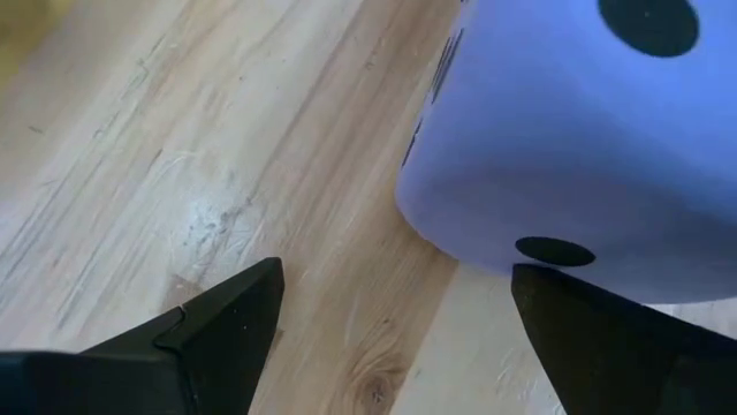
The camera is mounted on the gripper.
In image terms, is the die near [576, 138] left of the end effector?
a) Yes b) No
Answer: b
